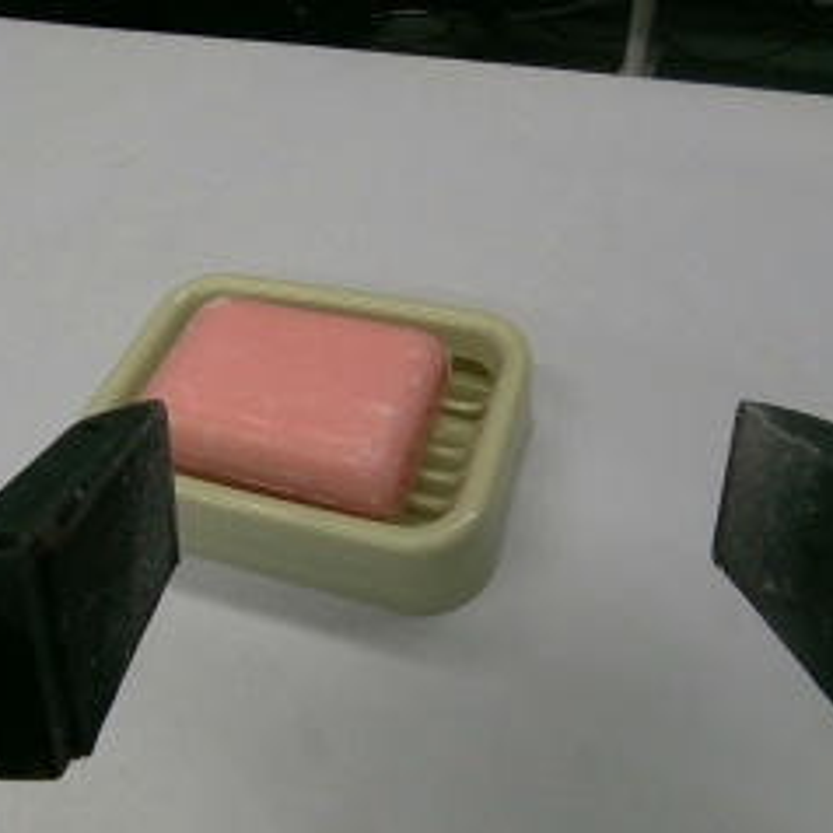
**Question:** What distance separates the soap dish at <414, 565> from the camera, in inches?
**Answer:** about 7.4 inches

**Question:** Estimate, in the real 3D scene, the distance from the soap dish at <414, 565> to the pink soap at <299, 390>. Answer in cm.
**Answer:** about 5.5 centimeters

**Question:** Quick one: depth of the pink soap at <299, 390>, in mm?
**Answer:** about 202 millimeters

